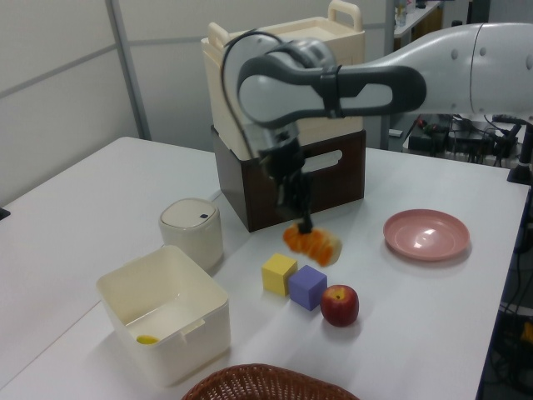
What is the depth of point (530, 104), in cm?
59.5
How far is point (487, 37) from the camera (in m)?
0.59
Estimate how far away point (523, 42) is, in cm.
57.2
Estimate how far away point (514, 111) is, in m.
0.62
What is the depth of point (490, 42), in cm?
58.9
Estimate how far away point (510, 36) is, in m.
0.58
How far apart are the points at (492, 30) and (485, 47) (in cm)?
2.5
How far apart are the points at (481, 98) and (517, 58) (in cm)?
5.8
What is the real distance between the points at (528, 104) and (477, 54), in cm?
8.4
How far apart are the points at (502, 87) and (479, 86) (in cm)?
2.5
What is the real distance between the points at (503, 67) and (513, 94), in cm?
3.4
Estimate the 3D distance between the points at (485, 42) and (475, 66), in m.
0.03
